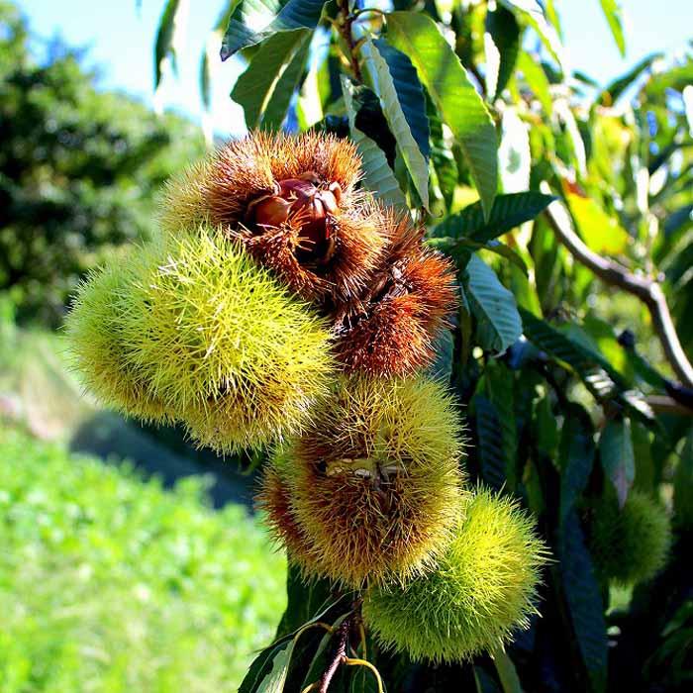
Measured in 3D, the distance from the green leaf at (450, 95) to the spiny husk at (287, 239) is 12.5 centimeters.
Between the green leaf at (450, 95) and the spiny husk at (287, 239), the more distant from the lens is the green leaf.
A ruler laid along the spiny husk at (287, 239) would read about 7.4 centimeters.
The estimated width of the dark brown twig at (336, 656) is 0.5 centimeters.
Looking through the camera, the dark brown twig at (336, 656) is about 47.4 centimeters away.
